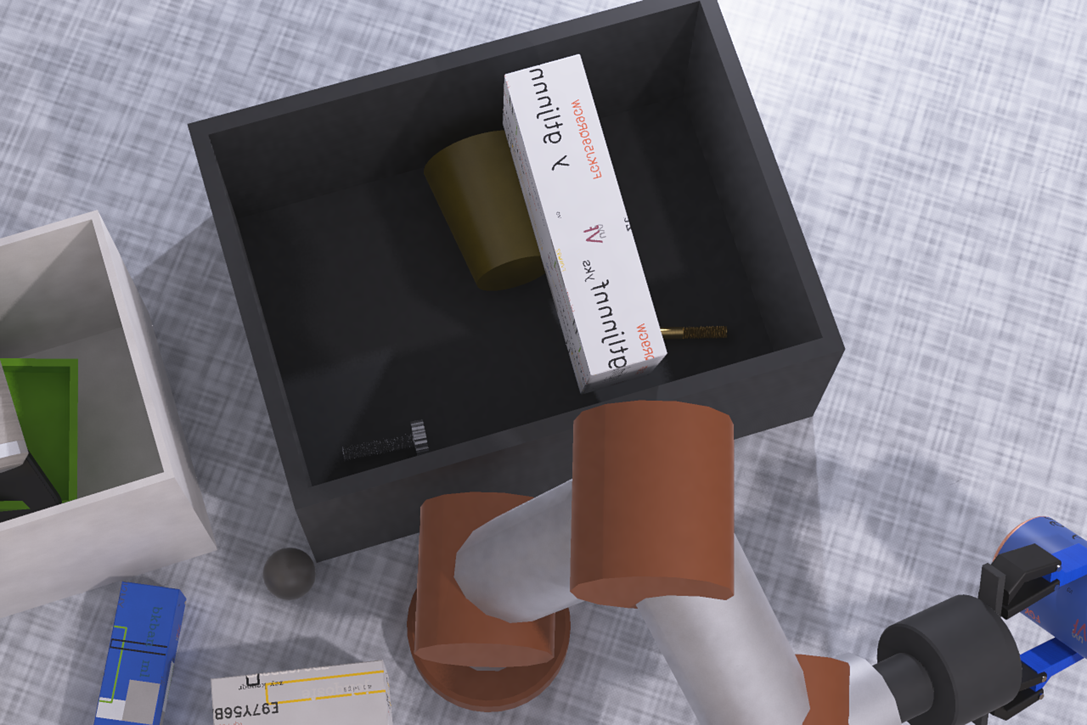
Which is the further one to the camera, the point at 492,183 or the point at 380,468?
the point at 492,183

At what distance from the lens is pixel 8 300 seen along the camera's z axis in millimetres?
1552

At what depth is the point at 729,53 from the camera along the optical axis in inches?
61.72

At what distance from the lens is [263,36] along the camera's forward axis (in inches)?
69.02

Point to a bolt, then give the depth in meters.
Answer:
[693, 332], 1.666 meters

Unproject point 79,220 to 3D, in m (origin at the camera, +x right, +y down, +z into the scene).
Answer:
(-0.319, -0.098, 1.467)

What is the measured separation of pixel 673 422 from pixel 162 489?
0.411m

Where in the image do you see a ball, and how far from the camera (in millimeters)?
[289,574], 1578 millimeters

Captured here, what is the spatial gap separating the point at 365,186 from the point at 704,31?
1.006 ft

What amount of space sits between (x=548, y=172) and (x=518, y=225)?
15.6cm

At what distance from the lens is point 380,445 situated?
1628 millimetres

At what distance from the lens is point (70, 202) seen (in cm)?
170.6

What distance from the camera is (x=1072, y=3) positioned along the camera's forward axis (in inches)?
69.82

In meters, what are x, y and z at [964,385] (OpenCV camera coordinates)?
(0.330, 0.018, 1.671)

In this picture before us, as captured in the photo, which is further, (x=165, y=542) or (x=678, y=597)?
(x=165, y=542)

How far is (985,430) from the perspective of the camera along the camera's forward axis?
166.0 centimetres

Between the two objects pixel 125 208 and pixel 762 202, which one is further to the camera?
pixel 125 208

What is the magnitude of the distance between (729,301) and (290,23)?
431mm

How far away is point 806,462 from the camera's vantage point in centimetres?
165.0
